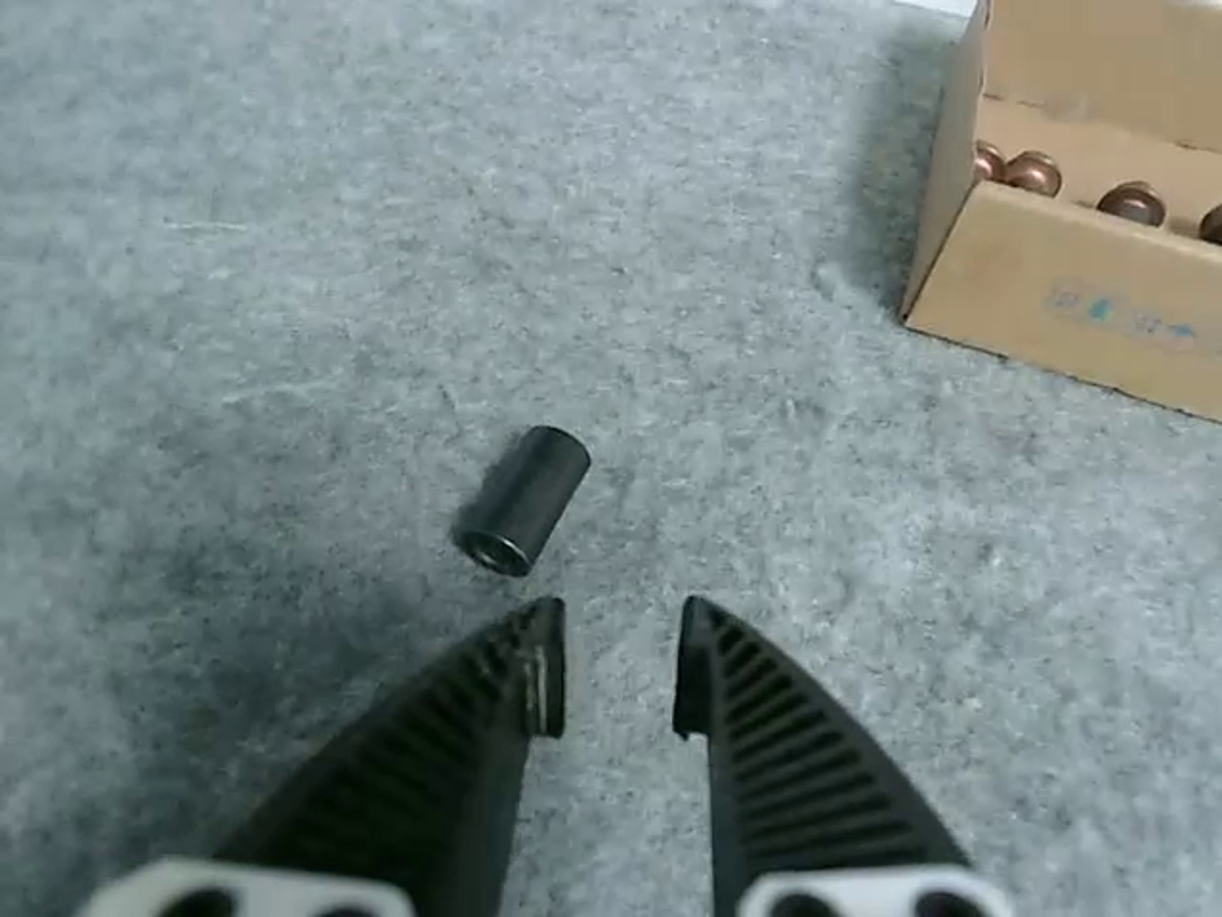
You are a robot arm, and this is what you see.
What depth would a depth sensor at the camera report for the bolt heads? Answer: Its depth is about 0.29 m.
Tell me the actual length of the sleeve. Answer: Somewhere around 0.04 m.
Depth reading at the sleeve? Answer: Its depth is about 0.20 m.
